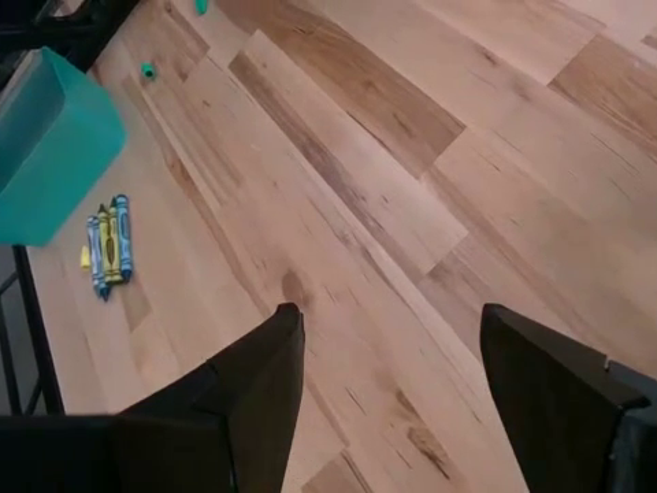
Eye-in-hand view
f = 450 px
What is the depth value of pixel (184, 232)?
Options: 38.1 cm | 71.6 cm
38.1 cm

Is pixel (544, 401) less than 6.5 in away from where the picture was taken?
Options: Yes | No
Yes

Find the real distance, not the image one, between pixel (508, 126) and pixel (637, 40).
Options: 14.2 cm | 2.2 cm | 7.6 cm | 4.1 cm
7.6 cm

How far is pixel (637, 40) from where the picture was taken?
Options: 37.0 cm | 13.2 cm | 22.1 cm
22.1 cm

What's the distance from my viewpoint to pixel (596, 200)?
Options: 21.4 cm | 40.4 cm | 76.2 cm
21.4 cm

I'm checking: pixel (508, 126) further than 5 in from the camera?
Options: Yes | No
Yes

